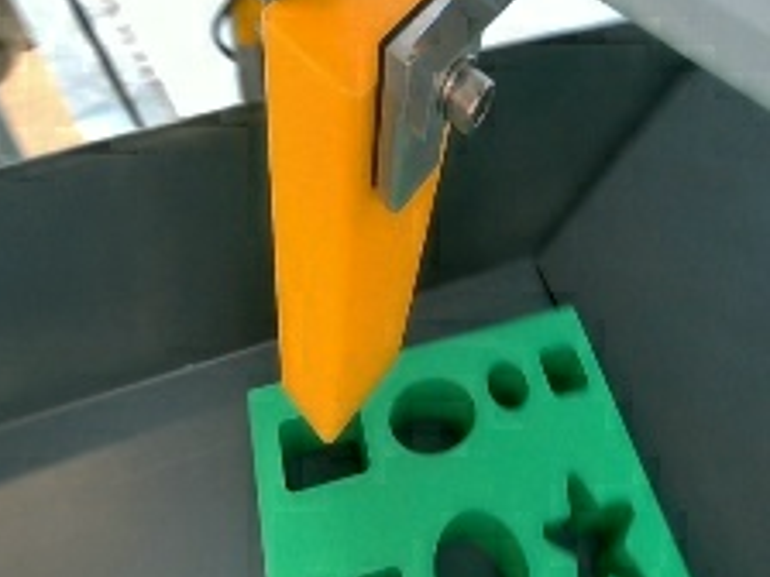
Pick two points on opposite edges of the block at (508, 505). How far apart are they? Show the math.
Actual span ≈ 23.1 cm
Edge pixels: (261, 530), (651, 491)
Apparent span = √((651 − 261)² + (530 − 491)²) = 392 px
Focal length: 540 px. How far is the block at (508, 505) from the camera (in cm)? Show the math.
Depth = focal length × actual span / apparent span = 540 × 23.1 / 392 = 31.8 cm
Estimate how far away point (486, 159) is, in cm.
38.9
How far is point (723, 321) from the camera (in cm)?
34.2
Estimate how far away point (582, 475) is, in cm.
32.0
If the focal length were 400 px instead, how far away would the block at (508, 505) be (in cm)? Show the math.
Depth = focal length × actual span / apparent span = 400 × 23.1 / 392 = 23.6 cm
